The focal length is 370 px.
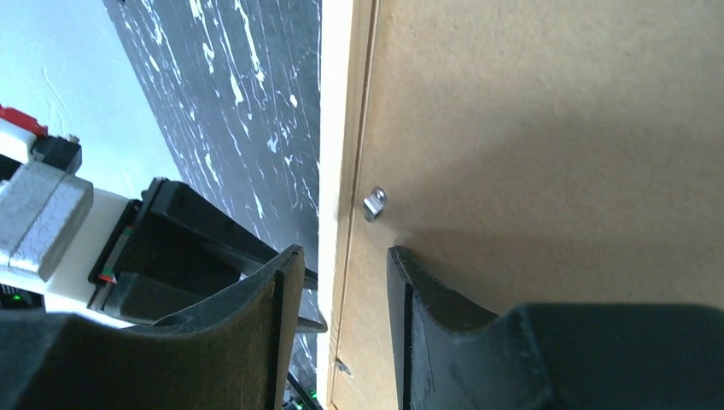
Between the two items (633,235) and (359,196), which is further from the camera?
(359,196)

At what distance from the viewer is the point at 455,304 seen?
0.274 feet

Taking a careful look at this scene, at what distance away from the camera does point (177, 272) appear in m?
0.221

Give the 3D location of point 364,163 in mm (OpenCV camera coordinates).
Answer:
(1, -17, 141)

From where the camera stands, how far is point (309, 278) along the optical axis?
0.242 metres

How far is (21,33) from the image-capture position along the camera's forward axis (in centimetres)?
50.7

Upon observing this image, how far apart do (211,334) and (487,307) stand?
0.093m

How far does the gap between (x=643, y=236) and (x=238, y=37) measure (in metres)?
0.213

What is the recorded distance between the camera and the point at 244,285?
9.8 cm

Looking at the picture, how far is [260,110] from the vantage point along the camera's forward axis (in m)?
0.231

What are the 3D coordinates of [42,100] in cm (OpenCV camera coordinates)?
(-46.9, -15.9, 53.6)

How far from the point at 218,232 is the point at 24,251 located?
92 millimetres

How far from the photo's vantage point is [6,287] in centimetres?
22.1

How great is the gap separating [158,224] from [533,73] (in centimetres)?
20.3

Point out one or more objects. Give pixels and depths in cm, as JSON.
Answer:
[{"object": "small metal clip", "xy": [373, 204], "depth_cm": 14.7}]

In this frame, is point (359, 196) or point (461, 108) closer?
point (461, 108)

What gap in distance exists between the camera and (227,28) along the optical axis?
218 millimetres

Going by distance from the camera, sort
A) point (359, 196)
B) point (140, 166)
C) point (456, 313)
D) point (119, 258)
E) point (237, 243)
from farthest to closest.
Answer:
1. point (140, 166)
2. point (237, 243)
3. point (119, 258)
4. point (359, 196)
5. point (456, 313)
